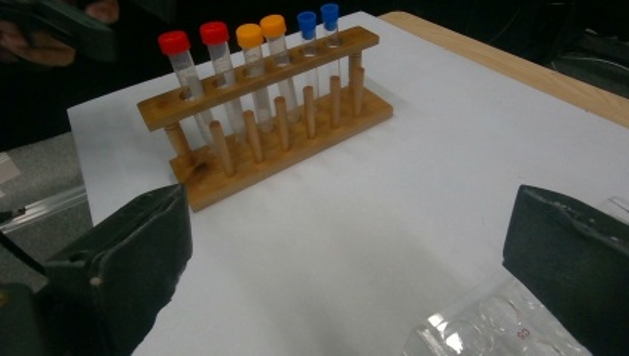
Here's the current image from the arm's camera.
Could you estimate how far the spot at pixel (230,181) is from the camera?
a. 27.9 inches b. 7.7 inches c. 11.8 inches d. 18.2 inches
c.
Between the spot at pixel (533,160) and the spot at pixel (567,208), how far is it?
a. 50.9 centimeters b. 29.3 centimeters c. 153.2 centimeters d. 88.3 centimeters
b.
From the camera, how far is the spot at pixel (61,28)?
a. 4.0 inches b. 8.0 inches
b.
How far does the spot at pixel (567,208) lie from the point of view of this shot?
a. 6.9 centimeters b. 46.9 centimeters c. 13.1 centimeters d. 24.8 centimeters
a.
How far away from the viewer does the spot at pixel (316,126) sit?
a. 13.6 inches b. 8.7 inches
a.
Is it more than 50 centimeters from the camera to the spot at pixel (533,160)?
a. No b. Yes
a.
